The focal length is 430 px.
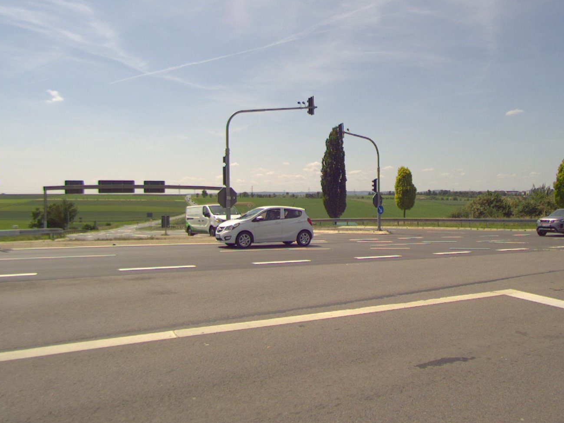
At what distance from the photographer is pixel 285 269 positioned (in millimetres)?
9093

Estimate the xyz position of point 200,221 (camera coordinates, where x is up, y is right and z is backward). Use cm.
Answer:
(-55, -472, -2568)

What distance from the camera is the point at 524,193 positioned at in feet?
155

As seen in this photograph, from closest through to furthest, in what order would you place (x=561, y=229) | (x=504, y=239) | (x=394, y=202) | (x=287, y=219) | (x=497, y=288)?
(x=497, y=288) → (x=287, y=219) → (x=504, y=239) → (x=561, y=229) → (x=394, y=202)

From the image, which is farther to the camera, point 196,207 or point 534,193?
point 534,193

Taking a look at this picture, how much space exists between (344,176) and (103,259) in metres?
41.5

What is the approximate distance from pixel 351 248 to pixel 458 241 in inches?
221

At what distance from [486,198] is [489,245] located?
38.8 metres

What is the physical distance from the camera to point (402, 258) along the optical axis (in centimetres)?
1075

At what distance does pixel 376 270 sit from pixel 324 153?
4191cm

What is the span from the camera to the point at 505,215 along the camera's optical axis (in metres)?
40.4

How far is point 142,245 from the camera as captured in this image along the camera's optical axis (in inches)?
578

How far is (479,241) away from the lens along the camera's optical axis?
661 inches

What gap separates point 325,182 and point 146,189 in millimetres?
29853

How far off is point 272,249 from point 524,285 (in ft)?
26.2

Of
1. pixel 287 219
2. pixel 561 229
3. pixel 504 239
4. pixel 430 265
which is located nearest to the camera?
pixel 430 265

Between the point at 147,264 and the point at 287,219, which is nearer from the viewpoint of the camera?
the point at 147,264

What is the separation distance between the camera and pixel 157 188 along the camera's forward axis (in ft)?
218

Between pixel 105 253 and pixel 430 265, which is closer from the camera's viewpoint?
pixel 430 265

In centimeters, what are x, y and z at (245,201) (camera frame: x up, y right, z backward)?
(138, -495, -5938)

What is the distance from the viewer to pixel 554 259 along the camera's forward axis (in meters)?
10.6

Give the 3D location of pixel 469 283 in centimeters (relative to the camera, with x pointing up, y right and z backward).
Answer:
(-125, 336, -745)

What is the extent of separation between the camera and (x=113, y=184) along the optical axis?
62.5 meters
